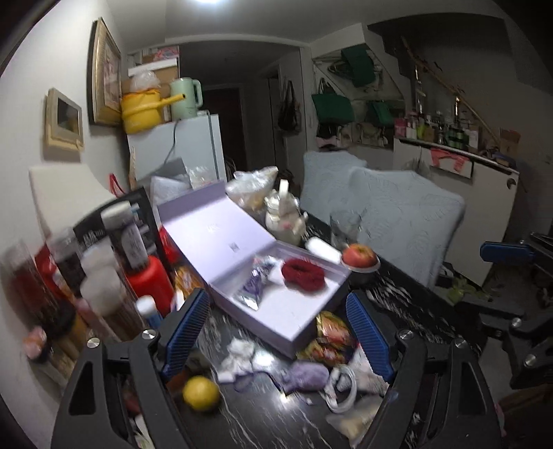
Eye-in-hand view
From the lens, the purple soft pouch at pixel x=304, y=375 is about 26.7 cm away.
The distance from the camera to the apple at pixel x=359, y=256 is 44.0 cm.
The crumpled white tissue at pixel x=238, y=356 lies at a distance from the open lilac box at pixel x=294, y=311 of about 15.2 cm.
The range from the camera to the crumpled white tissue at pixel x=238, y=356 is 31.9 cm.
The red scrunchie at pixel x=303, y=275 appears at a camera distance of 45.5 cm.
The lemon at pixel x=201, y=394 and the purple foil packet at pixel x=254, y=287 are 25.5 cm apart.
